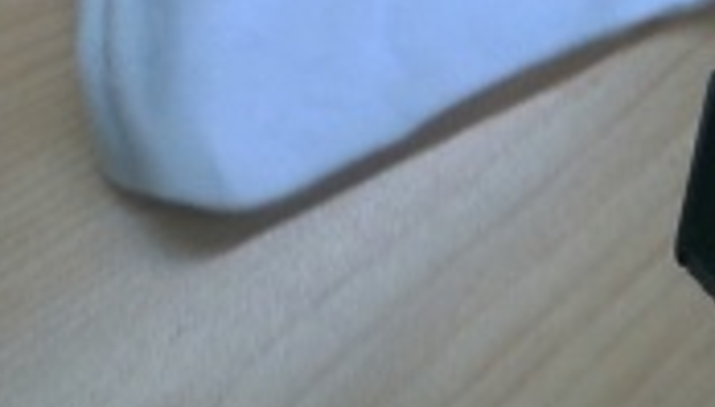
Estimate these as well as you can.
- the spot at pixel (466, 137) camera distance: 200 mm
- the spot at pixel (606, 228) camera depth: 196 mm
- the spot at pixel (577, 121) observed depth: 206 mm
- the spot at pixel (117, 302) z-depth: 175 mm
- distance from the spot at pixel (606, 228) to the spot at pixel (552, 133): 24 mm
